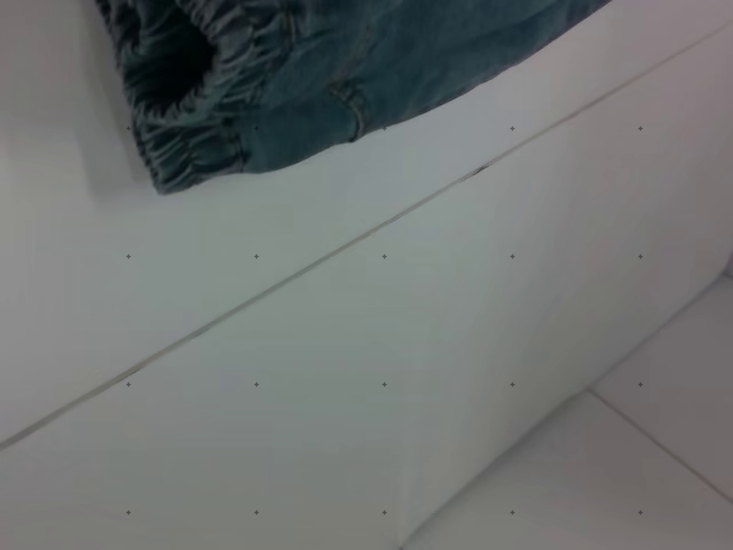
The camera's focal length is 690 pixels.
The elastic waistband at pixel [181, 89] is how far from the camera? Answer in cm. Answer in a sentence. From the lens, the elastic waistband at pixel [181, 89] is about 27.0 cm away.
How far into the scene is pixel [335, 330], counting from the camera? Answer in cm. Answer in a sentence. Judging by eye, pixel [335, 330] is 53.1 cm from the camera.
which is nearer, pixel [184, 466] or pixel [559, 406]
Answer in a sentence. Looking at pixel [184, 466] and pixel [559, 406], what sits nearer the lens is pixel [184, 466].
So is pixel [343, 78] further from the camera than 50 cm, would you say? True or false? false
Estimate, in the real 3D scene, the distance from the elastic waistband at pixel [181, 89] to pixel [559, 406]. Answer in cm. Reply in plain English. Straight-line distance, the elastic waistband at pixel [181, 89] to pixel [559, 406]: 92.7 cm.
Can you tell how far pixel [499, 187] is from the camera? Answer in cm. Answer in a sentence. Measured from the camera, pixel [499, 187] is 57.6 cm away.
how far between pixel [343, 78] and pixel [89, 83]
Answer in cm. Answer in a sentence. distance from pixel [343, 78] to pixel [89, 83] is roughly 11.7 cm
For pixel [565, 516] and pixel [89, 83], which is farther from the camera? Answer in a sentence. Of pixel [565, 516] and pixel [89, 83], the camera is farther from pixel [565, 516].
